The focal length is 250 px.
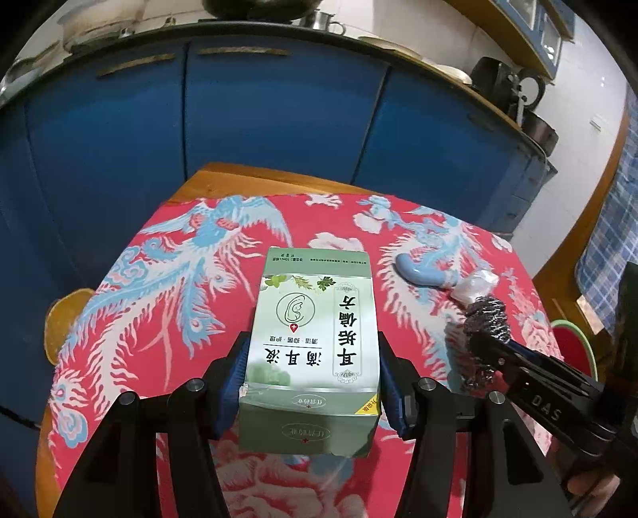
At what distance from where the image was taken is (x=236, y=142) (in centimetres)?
40.4

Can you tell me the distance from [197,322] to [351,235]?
18.3 cm

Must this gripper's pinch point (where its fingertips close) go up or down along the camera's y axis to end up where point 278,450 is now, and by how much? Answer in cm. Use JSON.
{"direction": "down", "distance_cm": 4.3}

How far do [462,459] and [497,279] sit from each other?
0.666 ft

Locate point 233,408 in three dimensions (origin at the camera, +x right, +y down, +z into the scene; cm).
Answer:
(-3.0, 5.0, 7.8)

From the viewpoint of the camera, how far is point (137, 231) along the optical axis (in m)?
0.450

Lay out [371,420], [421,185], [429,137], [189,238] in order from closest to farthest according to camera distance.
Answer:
[371,420] → [189,238] → [429,137] → [421,185]

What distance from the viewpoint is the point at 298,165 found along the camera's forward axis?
0.489 metres

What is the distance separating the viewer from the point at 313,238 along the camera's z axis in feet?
0.837

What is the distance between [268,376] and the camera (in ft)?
0.301

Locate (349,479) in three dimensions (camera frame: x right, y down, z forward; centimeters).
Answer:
(2.2, 12.9, 11.2)

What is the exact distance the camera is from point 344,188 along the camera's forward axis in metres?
0.345

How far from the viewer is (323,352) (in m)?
0.098

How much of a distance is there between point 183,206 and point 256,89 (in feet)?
0.863

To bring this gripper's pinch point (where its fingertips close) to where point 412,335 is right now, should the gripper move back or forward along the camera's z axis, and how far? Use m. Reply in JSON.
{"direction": "forward", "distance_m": 0.065}

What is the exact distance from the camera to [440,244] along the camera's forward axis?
299 mm

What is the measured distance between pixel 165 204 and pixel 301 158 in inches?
12.37

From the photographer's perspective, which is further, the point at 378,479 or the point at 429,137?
the point at 429,137

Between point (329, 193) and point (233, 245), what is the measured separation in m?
0.165

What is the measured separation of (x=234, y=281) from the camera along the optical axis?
200 millimetres

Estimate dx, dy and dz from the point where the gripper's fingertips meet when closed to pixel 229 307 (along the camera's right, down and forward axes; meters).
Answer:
(-0.065, -0.008, 0.052)

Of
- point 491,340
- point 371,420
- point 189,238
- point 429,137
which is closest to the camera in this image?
point 371,420

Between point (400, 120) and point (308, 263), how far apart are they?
521 millimetres

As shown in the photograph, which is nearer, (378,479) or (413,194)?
(378,479)

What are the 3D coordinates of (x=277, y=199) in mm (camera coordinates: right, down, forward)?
(-45, -90, 291)

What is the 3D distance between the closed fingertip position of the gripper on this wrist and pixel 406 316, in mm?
113

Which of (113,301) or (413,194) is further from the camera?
(413,194)
